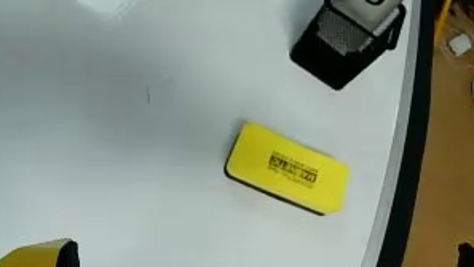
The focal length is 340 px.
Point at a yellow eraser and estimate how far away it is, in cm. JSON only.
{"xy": [265, 162], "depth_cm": 28.9}
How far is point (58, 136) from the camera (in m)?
0.257
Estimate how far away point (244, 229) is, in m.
0.279
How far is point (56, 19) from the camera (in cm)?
29.9
